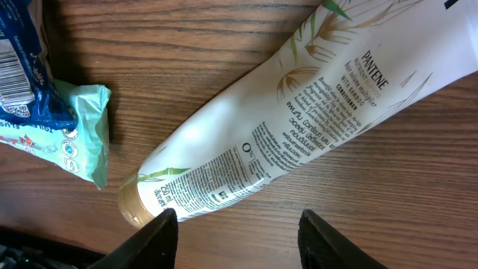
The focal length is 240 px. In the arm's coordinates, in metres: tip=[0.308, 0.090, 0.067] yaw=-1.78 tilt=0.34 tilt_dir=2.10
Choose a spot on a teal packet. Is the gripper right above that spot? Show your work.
Teal packet: at (73, 149)
Where the gripper would land: (250, 176)
Gap right in the image ≈ -0.136 m
Gap up in the image ≈ -0.032 m, after correcting for the viewing angle (in raw pixels, the point is above the landing spot)
Image right, in the arm's axes = (cos(yaw), sin(yaw)) = (cos(-1.78), sin(-1.78)) = (-0.208, -0.978)
Image up, in the arm's axes = (-sin(yaw), cos(yaw)) = (0.978, -0.208)
Move = gap right × image right + gap up × image up = -0.136 × (-0.208, -0.978) + (-0.032) × (0.978, -0.208) = (-0.003, 0.140) m
Target = tip + move = (0.308, 0.090) + (-0.003, 0.140) = (0.305, 0.230) m
Distance to move = √((-0.003)² + 0.140²) = 0.140 m
Lined up (within 0.02 m)? 0.140 ≥ 0.02, so no
